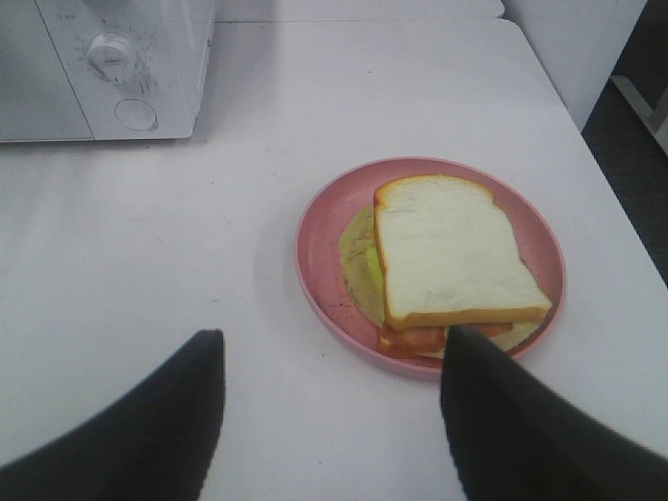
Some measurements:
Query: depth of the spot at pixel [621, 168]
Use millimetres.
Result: Depth: 1513 mm.
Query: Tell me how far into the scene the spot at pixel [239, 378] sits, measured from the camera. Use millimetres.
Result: Around 369 mm.
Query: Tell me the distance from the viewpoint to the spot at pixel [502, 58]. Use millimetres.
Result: 636 mm from the camera.
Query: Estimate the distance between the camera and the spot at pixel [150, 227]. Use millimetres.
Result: About 456 mm from the camera.
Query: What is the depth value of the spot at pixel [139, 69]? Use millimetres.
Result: Looks like 444 mm.
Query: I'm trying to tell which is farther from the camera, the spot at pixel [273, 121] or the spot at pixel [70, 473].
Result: It's the spot at pixel [273, 121].
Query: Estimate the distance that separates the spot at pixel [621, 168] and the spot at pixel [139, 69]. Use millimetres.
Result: The distance is about 1458 mm.
